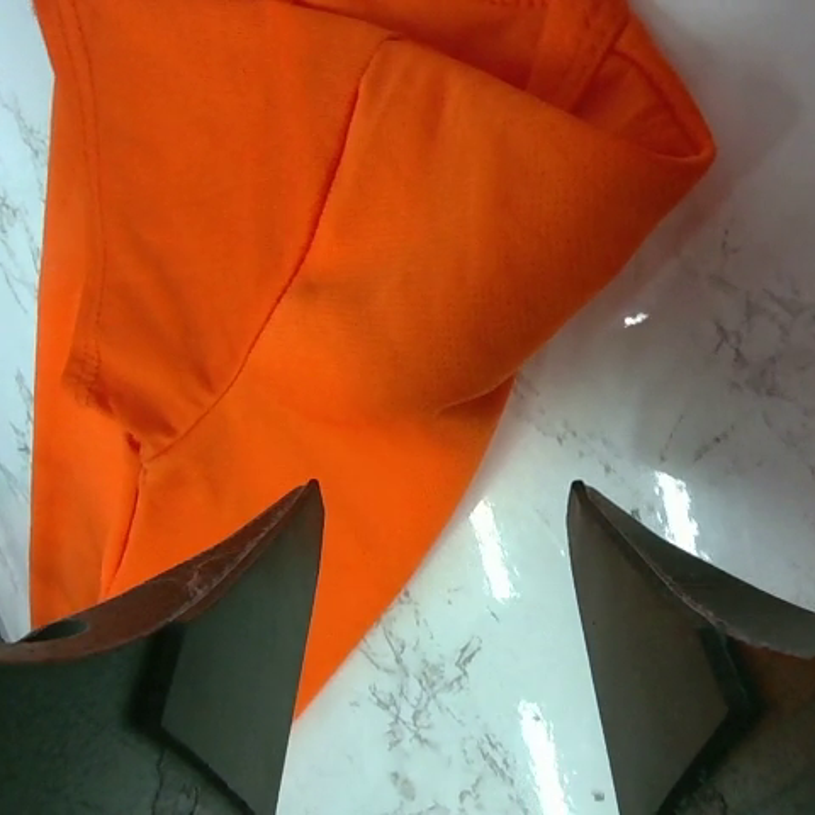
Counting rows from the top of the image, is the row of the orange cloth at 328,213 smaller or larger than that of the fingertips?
smaller
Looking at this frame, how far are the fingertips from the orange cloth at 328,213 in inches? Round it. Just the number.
3
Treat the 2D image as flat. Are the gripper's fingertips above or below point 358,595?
above
